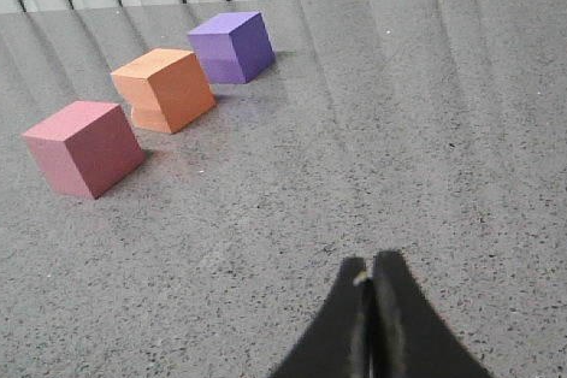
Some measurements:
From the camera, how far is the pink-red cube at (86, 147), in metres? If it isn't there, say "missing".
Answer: 0.486 metres
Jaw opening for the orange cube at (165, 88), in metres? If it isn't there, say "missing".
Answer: 0.075 metres
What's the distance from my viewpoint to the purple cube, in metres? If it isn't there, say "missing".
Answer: 0.625 metres
